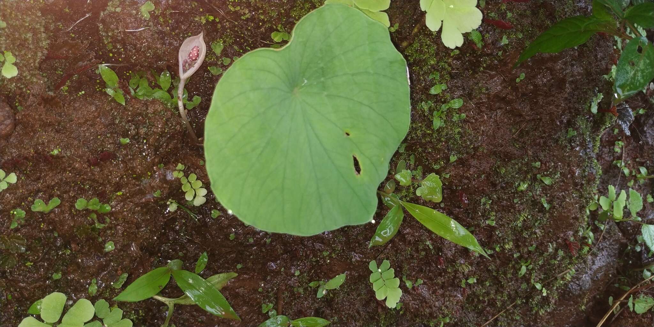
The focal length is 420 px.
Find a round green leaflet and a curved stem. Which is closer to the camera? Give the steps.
Round green leaflet: at (308, 125), depth ≈ 14.8 cm
Curved stem: at (184, 110), depth ≈ 17.7 cm
Depths: 14.8 < 17.7
Closer to the camera: round green leaflet
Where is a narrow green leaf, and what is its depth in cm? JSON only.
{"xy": [566, 35], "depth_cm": 17.8}
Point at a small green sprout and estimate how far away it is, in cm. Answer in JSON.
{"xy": [385, 283], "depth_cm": 20.8}
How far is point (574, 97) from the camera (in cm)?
21.3
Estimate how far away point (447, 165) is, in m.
0.208
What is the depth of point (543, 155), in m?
0.216
